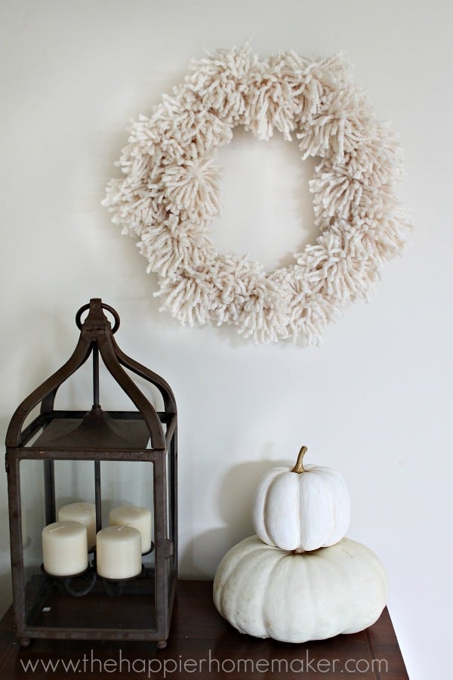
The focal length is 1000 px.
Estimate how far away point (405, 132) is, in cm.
150.8
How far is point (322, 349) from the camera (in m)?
1.553
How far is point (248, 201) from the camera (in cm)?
152.7
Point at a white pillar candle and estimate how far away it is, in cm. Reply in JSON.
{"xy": [65, 548], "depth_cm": 141.0}
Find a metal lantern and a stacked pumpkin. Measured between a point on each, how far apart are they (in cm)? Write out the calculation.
Metal lantern: at (97, 480), depth: about 143.3 cm
Stacked pumpkin: at (300, 563), depth: about 141.8 cm
Offset in the image plane: about 31.1 cm
Depth offset = 143.3 - 141.8 = 1.5 cm
Distance = sqrt(offset in the image plane^2 + depth offset^2) = sqrt(31.1^2 + 1.5^2) = 31.1 cm
